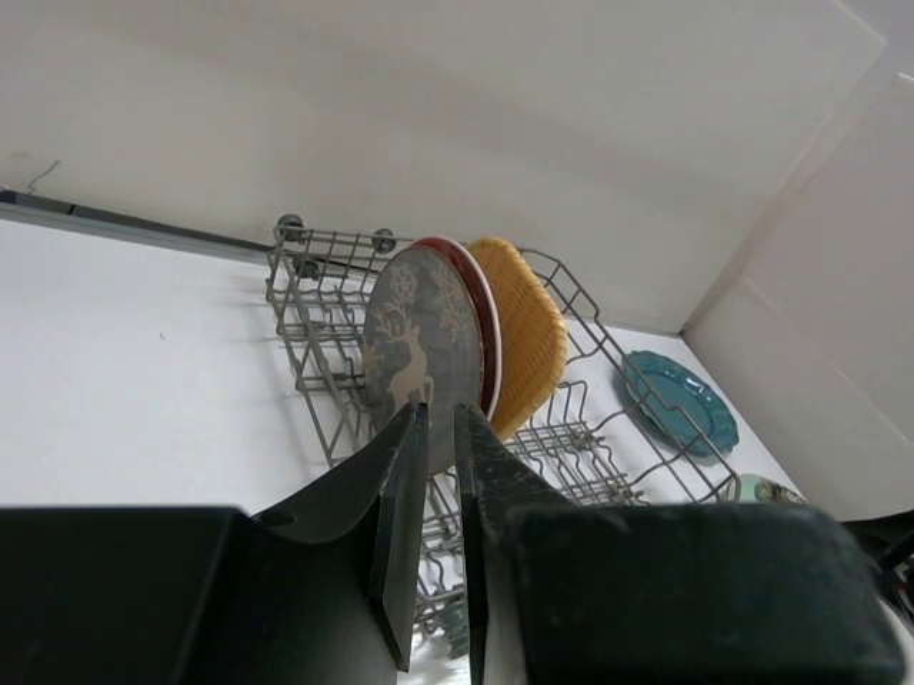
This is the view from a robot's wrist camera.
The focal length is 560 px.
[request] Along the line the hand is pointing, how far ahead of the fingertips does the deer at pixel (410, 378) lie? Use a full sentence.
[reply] Along the tool axis, the deer at pixel (410, 378) sits beyond the tool tip by 221 mm.
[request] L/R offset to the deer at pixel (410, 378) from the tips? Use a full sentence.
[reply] The lateral offset of the deer at pixel (410, 378) from the gripper fingertips is 40 mm to the left.
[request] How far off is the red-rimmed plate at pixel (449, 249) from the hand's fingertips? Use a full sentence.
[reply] From the fingertips, the distance to the red-rimmed plate at pixel (449, 249) comes to 354 mm.
